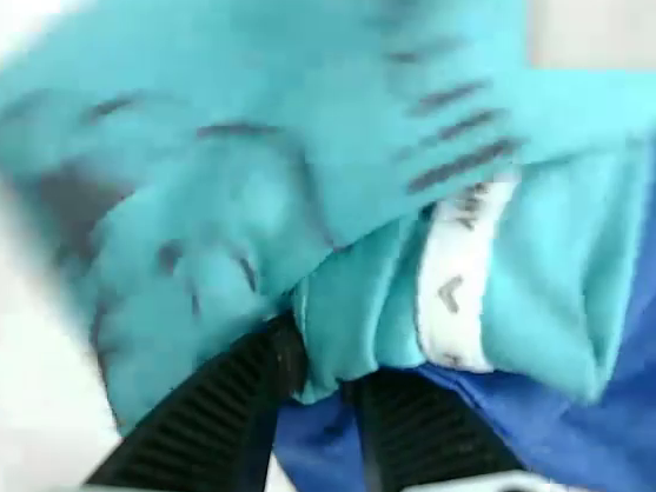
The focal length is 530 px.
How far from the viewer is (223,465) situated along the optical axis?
0.086 metres

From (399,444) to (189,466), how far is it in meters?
0.035

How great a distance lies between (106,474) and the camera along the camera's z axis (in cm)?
8.2

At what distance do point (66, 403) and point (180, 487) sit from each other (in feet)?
0.491

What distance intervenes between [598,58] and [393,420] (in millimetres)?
145

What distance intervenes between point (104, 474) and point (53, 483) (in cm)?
16.0

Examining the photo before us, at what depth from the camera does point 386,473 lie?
0.084 metres

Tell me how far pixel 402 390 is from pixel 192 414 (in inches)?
1.58

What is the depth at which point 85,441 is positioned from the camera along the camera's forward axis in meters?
0.208

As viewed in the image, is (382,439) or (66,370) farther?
(66,370)

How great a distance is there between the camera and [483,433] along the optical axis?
9.1 centimetres

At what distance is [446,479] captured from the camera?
0.081 metres

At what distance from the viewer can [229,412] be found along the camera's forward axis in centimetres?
9.7

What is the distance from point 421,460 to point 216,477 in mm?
33

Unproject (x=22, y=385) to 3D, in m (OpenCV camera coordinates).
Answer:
(-0.117, 0.054, 0.208)

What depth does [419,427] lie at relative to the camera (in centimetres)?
9.3

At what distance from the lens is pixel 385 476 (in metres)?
0.084

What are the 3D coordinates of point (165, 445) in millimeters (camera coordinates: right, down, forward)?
(-27, 33, 88)

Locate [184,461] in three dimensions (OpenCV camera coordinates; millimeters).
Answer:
(-23, 35, 86)
